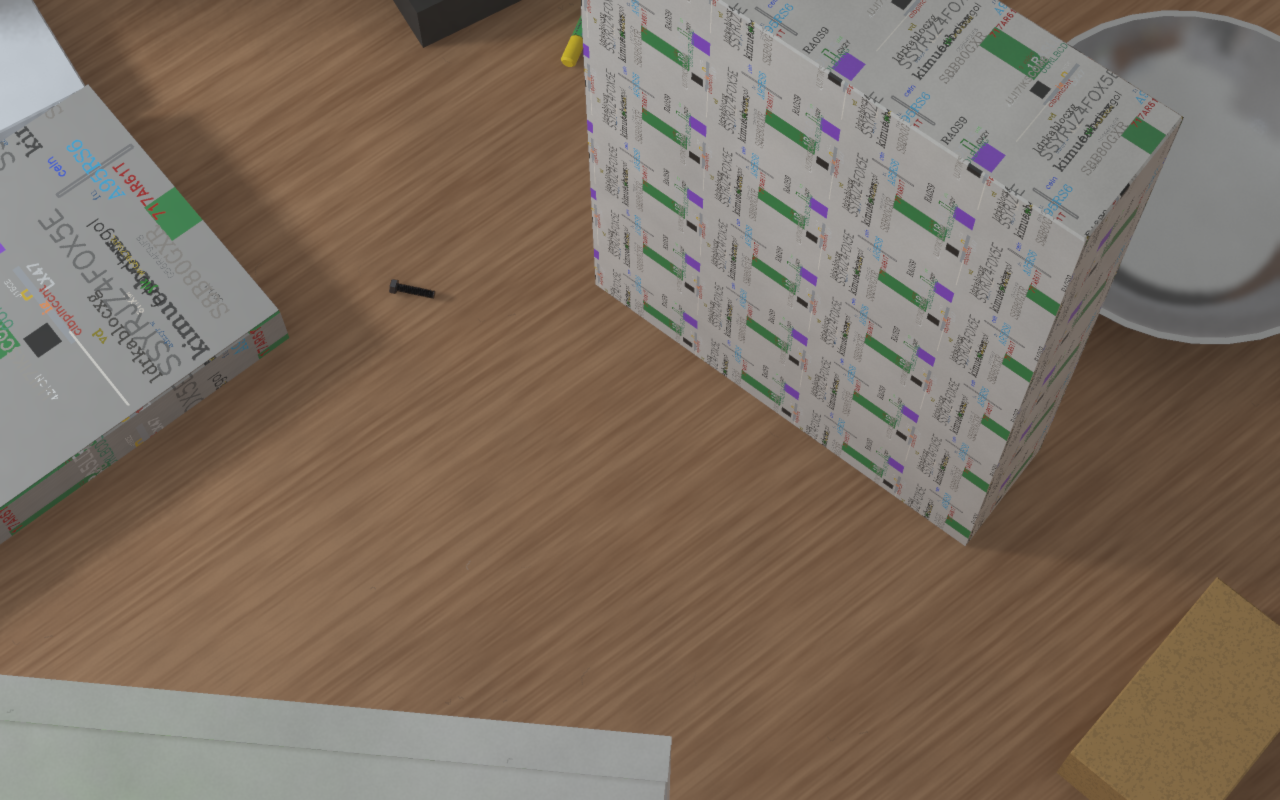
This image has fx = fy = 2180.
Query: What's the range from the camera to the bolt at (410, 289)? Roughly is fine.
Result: About 97 cm
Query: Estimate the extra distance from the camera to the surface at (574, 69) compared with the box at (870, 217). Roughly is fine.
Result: About 27 cm
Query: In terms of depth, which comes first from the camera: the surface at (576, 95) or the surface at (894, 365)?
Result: The surface at (894, 365)
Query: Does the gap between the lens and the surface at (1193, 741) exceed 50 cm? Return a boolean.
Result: True
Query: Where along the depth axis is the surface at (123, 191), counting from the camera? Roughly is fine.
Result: About 97 cm
